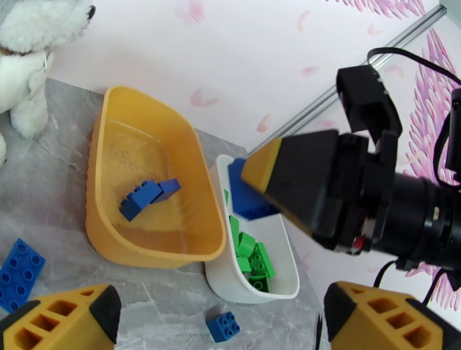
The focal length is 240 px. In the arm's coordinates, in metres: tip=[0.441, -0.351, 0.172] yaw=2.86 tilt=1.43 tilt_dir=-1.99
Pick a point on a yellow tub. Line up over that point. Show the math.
Yellow tub: at (143, 140)
Spot straight below the gripper: (98, 333)
Gap right in the picture ≈ -0.030 m (measured in the arm's xy plane; from this camera angle, the point appears right of the landing spot)
Gap up in the picture ≈ 0.288 m
Picture right, in the arm's axes = (cos(yaw), sin(yaw)) = (cos(2.86), sin(2.86)) = (-0.961, 0.278)
Picture up, in the arm's axes = (-sin(yaw), cos(yaw)) = (-0.278, -0.961)
Move = gap right * picture right + gap up * picture up = -0.030 * (-0.961, 0.278) + 0.288 * (-0.278, -0.961) = (-0.051, -0.285) m
Goal = tip + move = (0.441, -0.351) + (-0.051, -0.285) = (0.390, -0.636) m
Length of the move = sqrt((-0.051)^2 + (-0.285)^2) = 0.290 m
Lined up before the move (within 0.02 m)? 0.290 >= 0.02, so no
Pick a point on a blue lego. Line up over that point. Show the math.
Blue lego: at (223, 327)
Spot straight below the gripper: (98, 333)
Gap right in the picture ≈ 0.141 m
Gap up in the picture ≈ 0.047 m
Picture right, in the arm's axes = (cos(yaw), sin(yaw)) = (cos(2.86), sin(2.86)) = (-0.961, 0.278)
Picture up, in the arm's axes = (-sin(yaw), cos(yaw)) = (-0.278, -0.961)
Move = gap right * picture right + gap up * picture up = 0.141 * (-0.961, 0.278) + 0.047 * (-0.278, -0.961) = (-0.149, -0.006) m
Goal = tip + move = (0.441, -0.351) + (-0.149, -0.006) = (0.292, -0.357) m
Length of the move = sqrt((-0.149)^2 + (-0.006)^2) = 0.149 m
Lined up before the move (within 0.02 m)? 0.149 >= 0.02, so no
